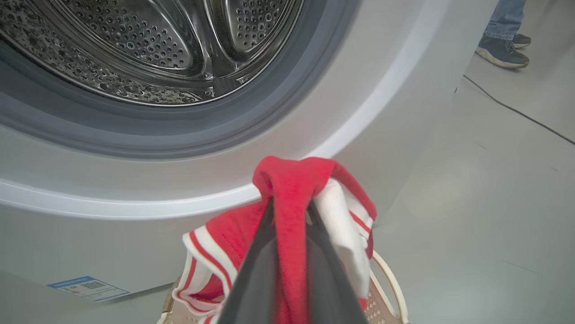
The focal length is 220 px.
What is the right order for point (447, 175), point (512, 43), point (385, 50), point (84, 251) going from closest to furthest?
point (385, 50)
point (84, 251)
point (447, 175)
point (512, 43)

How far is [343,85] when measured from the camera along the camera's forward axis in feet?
0.65

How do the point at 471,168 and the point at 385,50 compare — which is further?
the point at 471,168

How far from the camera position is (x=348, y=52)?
0.584 ft

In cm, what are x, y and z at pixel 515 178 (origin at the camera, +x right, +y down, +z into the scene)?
(71.5, 1.9, 66.0)

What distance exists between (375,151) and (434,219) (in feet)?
1.22

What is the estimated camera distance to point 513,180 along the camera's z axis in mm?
652

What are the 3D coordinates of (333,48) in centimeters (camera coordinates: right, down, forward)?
(3.6, -9.9, 17.3)

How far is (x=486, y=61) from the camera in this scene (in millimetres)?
974

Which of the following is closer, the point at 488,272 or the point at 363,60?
the point at 363,60

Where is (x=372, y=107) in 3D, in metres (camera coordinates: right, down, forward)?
(0.082, -0.063, 0.214)

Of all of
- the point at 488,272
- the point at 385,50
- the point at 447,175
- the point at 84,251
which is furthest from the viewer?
the point at 447,175

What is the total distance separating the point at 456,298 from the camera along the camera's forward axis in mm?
410

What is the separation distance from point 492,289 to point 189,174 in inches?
23.98

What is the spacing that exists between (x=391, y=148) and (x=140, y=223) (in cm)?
31.8

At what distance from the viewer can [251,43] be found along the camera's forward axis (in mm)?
445

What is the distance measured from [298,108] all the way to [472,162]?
0.75 metres

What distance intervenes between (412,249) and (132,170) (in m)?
0.52

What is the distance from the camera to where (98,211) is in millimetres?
207

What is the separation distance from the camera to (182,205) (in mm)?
241

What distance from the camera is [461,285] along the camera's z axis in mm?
427

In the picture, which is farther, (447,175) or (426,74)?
(447,175)

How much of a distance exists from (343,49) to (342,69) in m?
0.02
